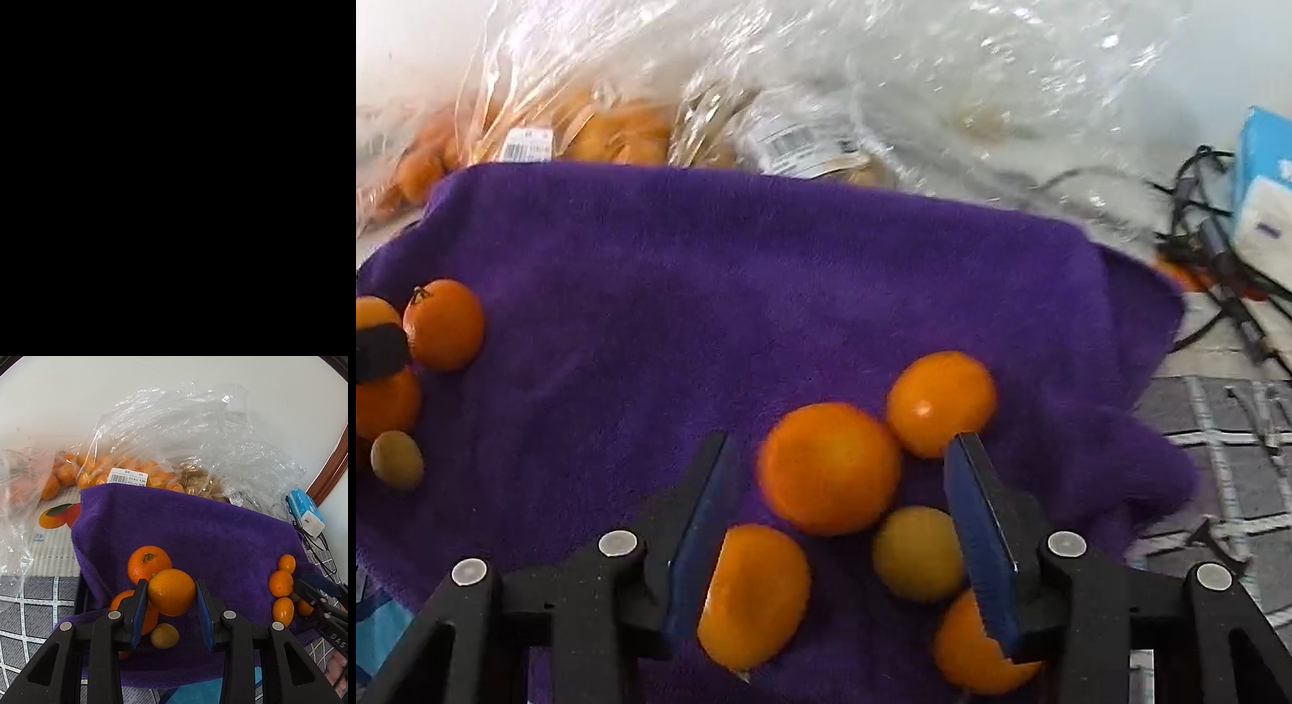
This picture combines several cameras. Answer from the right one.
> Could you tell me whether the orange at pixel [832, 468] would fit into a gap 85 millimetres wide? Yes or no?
yes
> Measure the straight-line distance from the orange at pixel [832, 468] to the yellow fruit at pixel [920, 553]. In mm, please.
approx. 34 millimetres
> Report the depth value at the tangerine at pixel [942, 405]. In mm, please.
approx. 152 millimetres
